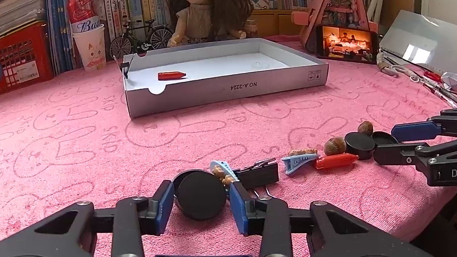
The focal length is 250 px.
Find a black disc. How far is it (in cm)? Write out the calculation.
Location: (200, 193)
Edge pixels: (183, 178), (218, 214)
Span in the image = sqrt((218 - 183)**2 + (214 - 178)**2) = 50 px
Actual span ~ 3.4 cm
Depth = focal length * actual span / span in the image = 250 * 3.4 / 50 = 17.0 cm
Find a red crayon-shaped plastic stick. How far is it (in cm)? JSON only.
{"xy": [344, 159], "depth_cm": 19.5}
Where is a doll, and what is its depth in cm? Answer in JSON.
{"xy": [209, 5], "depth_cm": 53.4}
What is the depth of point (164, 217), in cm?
10.9
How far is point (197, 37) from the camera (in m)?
0.572
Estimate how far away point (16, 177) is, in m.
0.205
